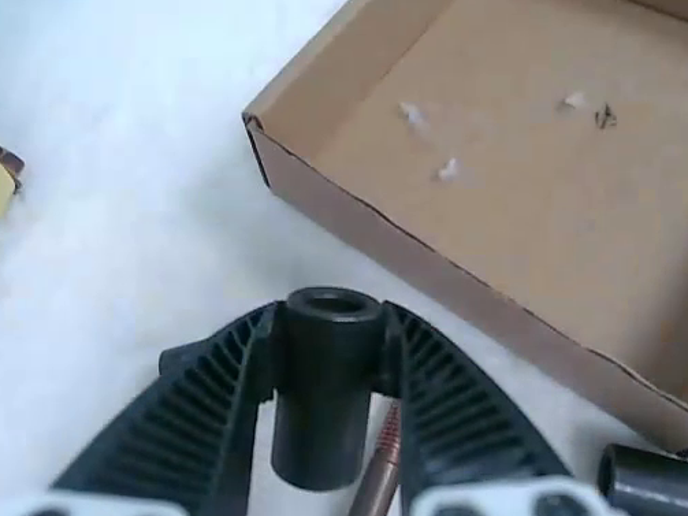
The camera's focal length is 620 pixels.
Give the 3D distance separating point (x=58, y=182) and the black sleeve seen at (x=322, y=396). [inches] 6.5 inches.
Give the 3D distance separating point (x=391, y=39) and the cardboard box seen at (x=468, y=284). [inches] 4.1 inches.
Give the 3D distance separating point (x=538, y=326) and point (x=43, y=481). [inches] 5.9 inches.
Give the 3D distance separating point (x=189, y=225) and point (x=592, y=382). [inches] 5.6 inches.
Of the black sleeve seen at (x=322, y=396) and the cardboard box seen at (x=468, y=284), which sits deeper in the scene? The cardboard box.
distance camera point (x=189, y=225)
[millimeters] 222 millimeters.
